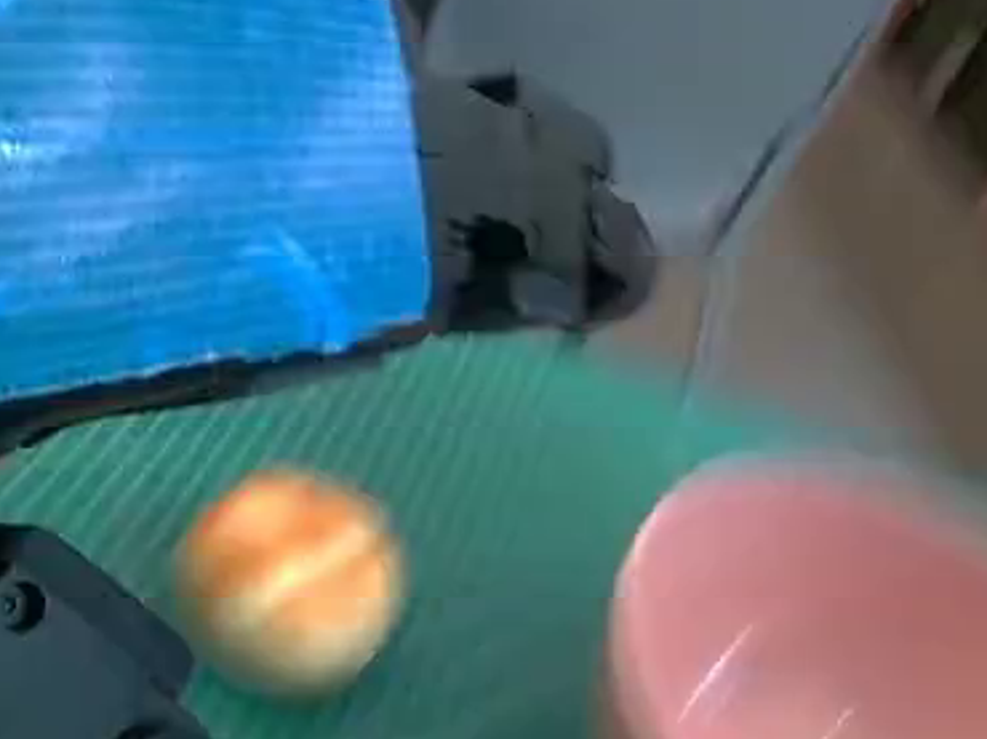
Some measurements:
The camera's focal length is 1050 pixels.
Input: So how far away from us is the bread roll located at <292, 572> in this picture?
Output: The camera sees the bread roll located at <292, 572> at a depth of 34 centimeters.
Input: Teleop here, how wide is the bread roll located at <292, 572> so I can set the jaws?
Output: The real-world width of the bread roll located at <292, 572> is close to 7 centimeters.
